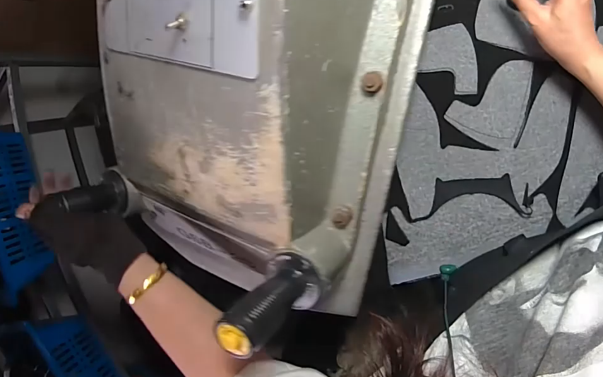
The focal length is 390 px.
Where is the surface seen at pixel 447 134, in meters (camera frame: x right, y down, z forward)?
(0.160, -0.060, 0.404)

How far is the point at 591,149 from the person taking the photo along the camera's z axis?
335 mm

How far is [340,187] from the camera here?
37.9cm

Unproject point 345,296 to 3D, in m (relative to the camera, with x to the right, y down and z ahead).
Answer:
(0.047, 0.125, 0.438)

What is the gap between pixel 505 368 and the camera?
20.2 centimetres

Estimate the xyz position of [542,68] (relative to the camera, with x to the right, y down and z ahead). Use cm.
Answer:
(25.3, -12.8, 34.3)

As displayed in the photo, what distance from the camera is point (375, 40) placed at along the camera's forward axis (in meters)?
0.33

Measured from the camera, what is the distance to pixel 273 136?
289mm

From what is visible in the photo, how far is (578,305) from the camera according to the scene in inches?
7.46

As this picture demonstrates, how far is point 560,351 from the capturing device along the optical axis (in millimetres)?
175

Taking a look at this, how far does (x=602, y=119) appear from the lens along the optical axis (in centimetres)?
32.2

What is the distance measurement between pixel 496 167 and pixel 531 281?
18.4 cm

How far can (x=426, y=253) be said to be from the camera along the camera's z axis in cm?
44.5

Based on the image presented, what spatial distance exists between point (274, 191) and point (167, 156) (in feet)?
0.40
